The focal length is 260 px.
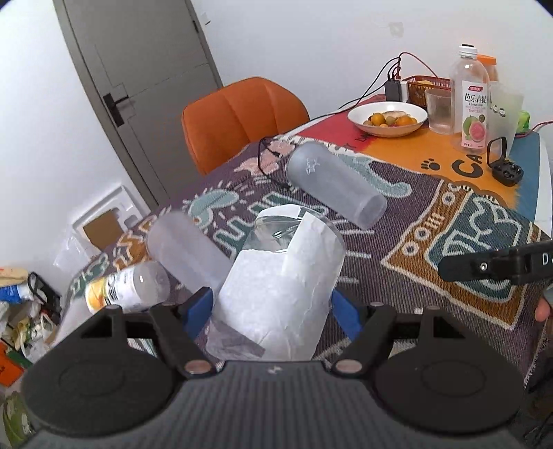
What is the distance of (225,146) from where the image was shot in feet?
2.669

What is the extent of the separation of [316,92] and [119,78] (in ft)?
3.922

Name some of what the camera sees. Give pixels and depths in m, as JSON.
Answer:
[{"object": "woven purple cartoon-patterned cloth", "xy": [432, 221], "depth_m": 0.300}, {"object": "guava juice bottle", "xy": [472, 100], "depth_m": 0.325}, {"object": "grey panelled door", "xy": [138, 69], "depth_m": 1.216}, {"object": "orange padded chair", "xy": [242, 114], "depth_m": 0.857}]

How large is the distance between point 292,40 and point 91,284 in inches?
48.06

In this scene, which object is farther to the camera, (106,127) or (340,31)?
(106,127)

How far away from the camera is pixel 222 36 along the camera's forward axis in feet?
4.081

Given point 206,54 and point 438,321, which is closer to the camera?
point 438,321

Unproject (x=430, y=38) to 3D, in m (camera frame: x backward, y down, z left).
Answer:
(-0.529, -0.610, -0.492)

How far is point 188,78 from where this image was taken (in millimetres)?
1451

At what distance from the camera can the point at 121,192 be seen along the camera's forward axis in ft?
4.768

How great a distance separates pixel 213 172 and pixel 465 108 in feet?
1.883

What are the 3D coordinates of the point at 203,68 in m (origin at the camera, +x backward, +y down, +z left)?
(-1.474, -1.128, 0.496)

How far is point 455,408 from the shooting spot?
3.5cm

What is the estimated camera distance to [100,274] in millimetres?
426

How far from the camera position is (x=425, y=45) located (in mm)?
560

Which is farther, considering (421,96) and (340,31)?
(340,31)

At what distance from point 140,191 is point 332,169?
1574 mm

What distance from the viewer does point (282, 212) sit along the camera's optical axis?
0.163 metres
